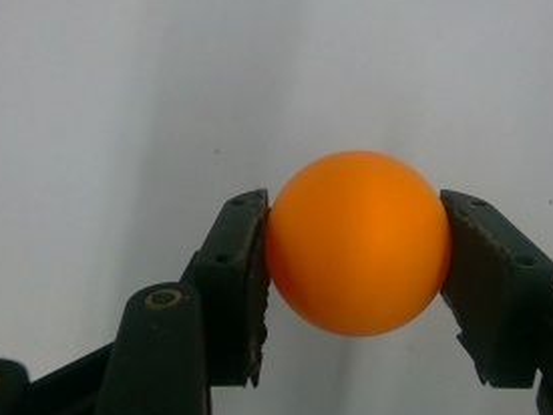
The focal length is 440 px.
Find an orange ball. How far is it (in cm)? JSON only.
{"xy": [358, 238], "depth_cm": 7.5}
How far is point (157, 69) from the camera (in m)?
0.18
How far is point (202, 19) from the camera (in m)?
0.18
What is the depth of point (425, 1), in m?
0.17
